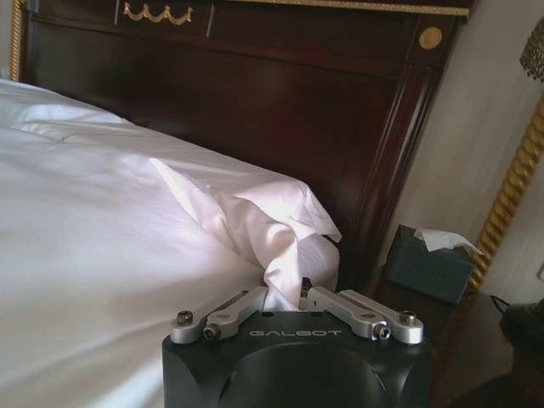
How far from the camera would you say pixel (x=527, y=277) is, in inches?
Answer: 26.7 in
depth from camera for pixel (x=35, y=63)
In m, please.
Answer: 1.584 m
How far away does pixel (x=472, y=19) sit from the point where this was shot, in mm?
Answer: 690 mm
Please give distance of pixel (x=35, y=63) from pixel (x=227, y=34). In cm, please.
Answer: 118.4 cm
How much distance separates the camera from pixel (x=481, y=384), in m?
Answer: 0.383 m
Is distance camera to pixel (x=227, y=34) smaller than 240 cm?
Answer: Yes
